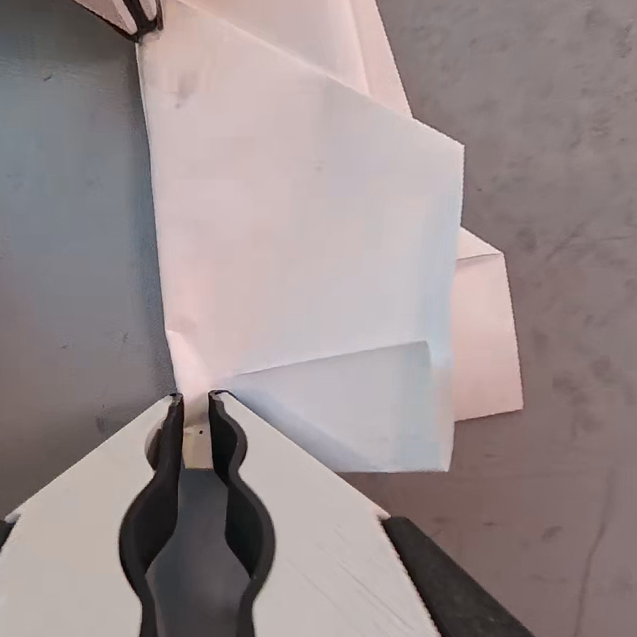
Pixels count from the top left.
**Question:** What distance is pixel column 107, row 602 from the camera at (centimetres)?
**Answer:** Approximately 7.0 cm.

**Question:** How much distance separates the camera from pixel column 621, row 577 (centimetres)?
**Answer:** Approximately 12.3 cm.

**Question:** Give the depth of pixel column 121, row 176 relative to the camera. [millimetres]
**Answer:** Approximately 175 mm.

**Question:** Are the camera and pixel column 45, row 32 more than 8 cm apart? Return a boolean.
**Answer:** True

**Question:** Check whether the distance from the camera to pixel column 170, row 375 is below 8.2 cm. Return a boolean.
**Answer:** False

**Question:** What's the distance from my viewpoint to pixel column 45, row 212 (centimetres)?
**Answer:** Approximately 17.9 cm.

